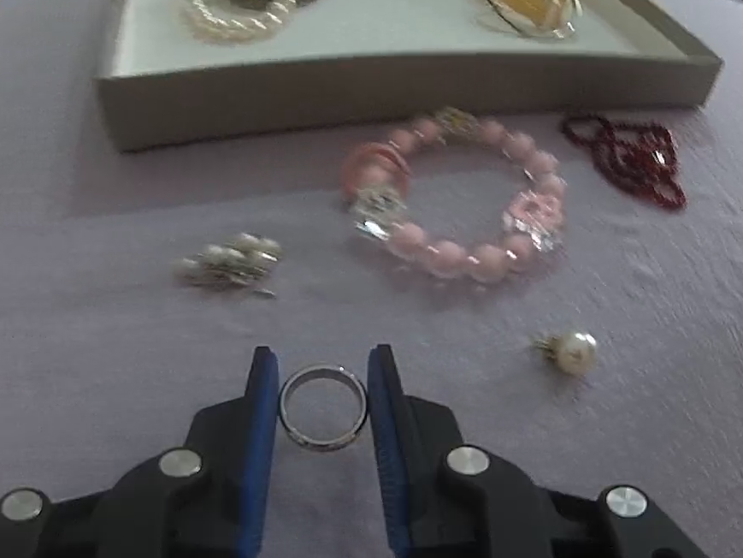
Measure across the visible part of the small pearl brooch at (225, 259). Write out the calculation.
Real size ≈ 2.6 cm
Edges: (194, 255), (273, 267)
Size in pixels = sqrt((273 - 194)^2 + (267 - 255)^2) = 80 px
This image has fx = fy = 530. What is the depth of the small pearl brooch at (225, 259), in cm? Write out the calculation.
Distance from the camera = focal length * real size / size in pixels = 530 * 2.6 / 80 = 17.2 cm
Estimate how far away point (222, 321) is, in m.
0.15
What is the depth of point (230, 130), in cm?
20.2
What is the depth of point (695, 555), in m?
0.05
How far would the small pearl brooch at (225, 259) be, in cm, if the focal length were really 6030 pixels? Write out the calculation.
Distance from the camera = focal length * real size / size in pixels = 6030 * 2.6 / 80 = 196.0 cm
